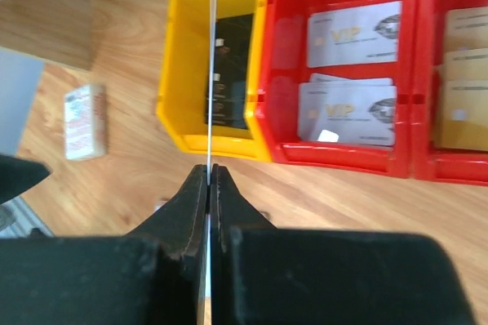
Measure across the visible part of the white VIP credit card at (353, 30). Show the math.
True span ~ 5.6 cm
Endpoints: (352, 7), (356, 63)
Span in pixels = sqrt((356 - 352)**2 + (63 - 7)**2) = 56 px
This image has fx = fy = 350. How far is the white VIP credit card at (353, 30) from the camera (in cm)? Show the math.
Depth = focal length * true span / span in pixels = 350 * 5.6 / 56 = 35.0 cm
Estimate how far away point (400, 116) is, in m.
0.244
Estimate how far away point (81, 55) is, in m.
0.580
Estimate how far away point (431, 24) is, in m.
0.238
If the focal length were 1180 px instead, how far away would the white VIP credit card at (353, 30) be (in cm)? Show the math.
Depth = focal length * true span / span in pixels = 1180 * 5.6 / 56 = 118.0 cm
